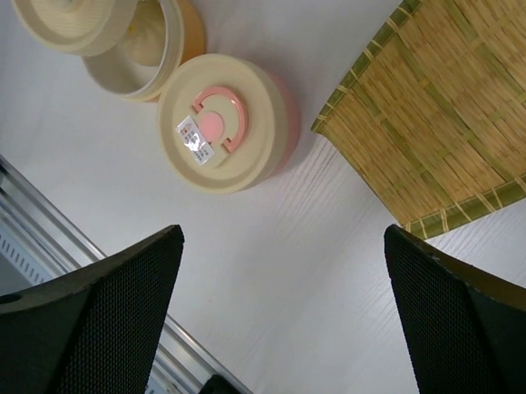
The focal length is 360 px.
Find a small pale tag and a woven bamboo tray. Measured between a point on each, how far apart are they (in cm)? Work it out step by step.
Small pale tag: pixel (190, 134), depth ≈ 30.0 cm
Woven bamboo tray: pixel (454, 114), depth ≈ 27.7 cm
Offset in the image plane ≈ 21.3 cm
Depth offset = 30.0 - 27.7 = 2.3 cm
Total distance = √(offset in the image plane² + depth offset²) = √(21.3² + 2.3²) = 21.4 cm
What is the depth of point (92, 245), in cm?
45.2
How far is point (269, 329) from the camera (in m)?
0.378
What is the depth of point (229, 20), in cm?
34.1
